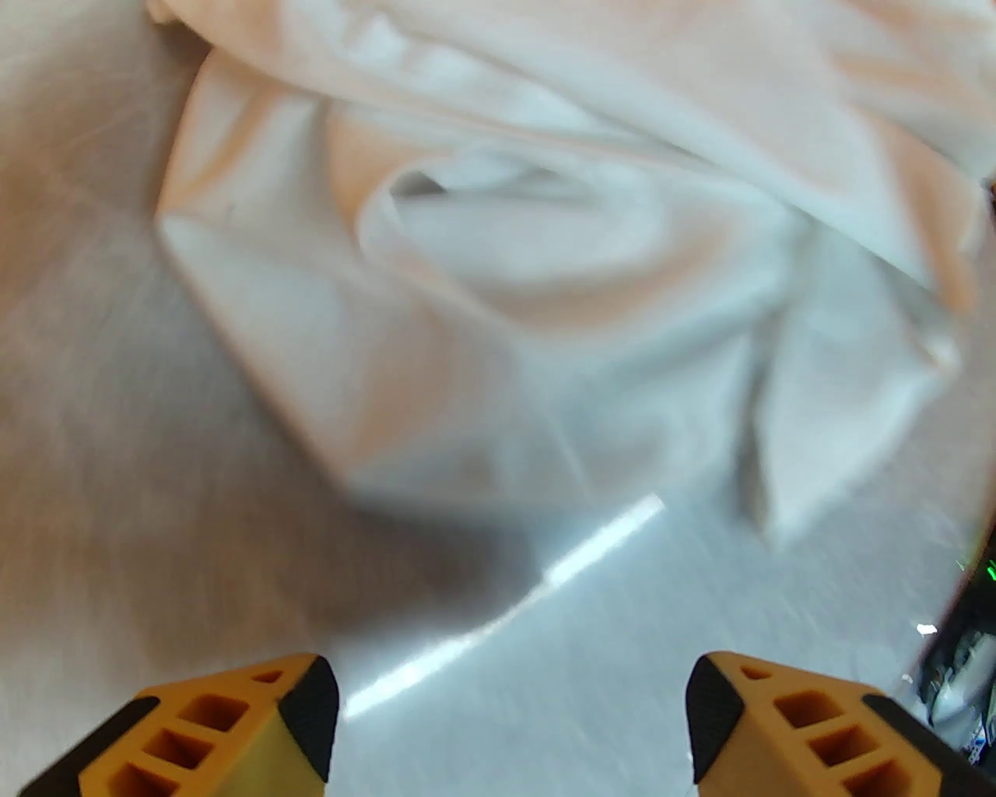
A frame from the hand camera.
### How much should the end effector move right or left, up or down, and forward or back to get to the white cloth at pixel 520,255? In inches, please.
Right 0.5 inches, up 2.4 inches, forward 2.3 inches

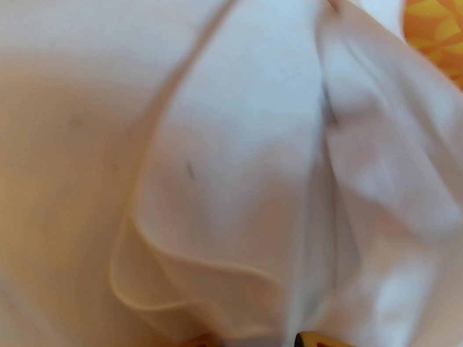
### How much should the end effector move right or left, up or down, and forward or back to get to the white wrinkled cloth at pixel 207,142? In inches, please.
Left 0.4 inches, up 2.0 inches, forward 1.5 inches

